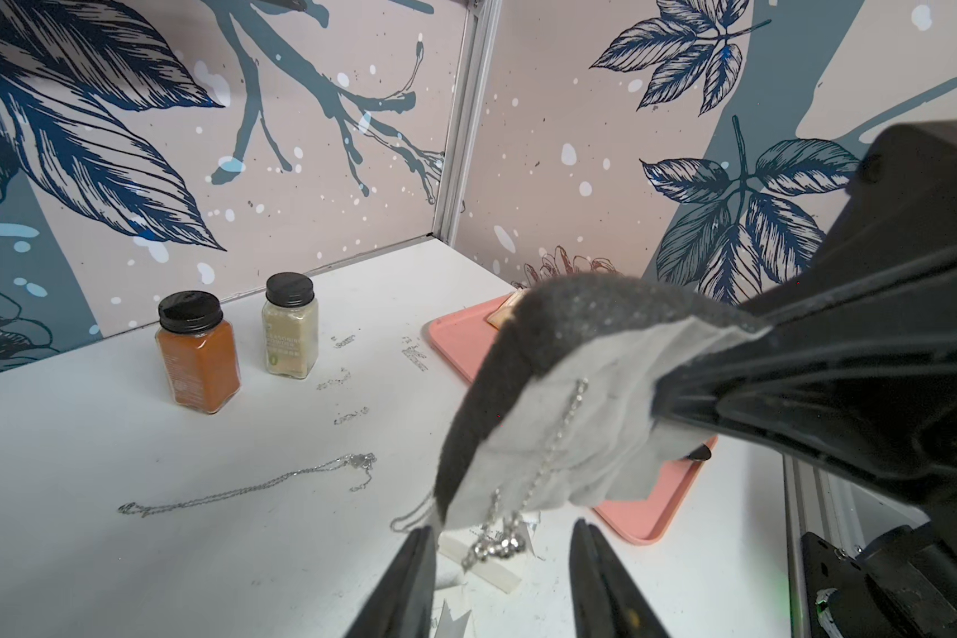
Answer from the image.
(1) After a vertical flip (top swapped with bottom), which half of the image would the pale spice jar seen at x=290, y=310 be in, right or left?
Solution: left
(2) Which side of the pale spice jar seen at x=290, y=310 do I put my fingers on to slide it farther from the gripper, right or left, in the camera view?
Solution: right
